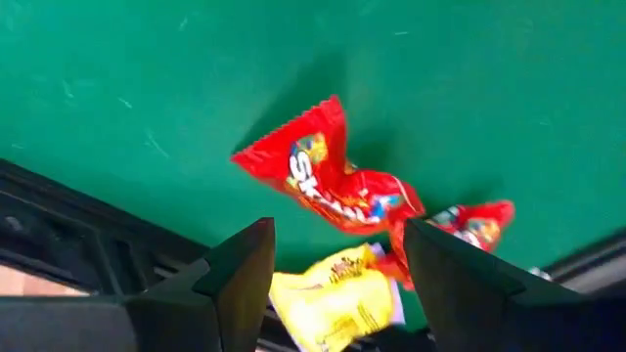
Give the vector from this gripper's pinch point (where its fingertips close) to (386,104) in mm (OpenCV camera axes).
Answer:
(21, -52, 29)

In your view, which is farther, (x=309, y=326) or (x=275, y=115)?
(x=309, y=326)

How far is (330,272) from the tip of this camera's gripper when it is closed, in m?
0.09

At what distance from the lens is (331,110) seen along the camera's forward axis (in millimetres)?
121

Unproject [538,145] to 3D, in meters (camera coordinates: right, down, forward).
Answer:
(0.107, -0.016, 0.150)

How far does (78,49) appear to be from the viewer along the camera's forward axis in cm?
12.9

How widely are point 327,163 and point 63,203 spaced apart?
0.514 ft

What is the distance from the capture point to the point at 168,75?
0.13 metres

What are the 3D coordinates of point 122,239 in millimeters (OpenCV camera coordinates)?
(-113, 36, 185)

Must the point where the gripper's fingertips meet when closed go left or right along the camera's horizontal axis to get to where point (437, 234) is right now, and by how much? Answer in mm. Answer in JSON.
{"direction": "right", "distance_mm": 25}

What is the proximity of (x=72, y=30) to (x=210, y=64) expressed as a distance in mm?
55

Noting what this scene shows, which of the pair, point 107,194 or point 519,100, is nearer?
point 519,100

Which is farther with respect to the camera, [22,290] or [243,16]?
[22,290]

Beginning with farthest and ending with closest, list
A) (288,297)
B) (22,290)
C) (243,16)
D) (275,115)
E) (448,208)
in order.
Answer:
(22,290), (288,297), (448,208), (275,115), (243,16)

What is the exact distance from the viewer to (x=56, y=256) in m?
0.19

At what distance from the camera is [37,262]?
7.52 inches

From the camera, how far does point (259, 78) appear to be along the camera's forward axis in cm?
13.4

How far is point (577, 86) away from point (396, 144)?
7.7 centimetres

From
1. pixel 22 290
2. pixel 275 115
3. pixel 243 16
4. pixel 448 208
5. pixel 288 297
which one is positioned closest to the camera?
pixel 243 16

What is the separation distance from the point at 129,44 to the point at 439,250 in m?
0.14

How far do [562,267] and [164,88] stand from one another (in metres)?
0.25

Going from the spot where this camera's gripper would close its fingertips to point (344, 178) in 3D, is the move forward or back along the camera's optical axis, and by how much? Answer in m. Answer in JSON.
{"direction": "forward", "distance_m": 0.024}

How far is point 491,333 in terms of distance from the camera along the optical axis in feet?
0.21

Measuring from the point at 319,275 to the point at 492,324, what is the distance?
0.435 feet

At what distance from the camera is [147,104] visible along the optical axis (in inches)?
5.65

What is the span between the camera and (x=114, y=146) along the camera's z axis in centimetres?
16.0

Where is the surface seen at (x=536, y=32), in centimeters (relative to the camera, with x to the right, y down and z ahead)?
(8.4, -5.5, 11.9)
